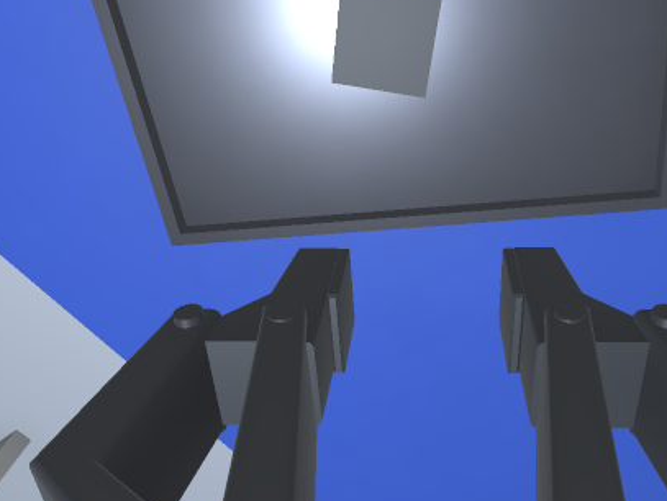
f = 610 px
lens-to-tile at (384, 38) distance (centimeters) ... 32.4
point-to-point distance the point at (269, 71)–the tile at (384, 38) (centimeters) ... 6.8
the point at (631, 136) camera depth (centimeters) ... 33.1
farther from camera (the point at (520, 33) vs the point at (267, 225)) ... point at (267, 225)
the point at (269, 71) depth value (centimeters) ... 34.7
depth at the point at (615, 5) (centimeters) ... 30.0
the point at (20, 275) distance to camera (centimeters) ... 156.5
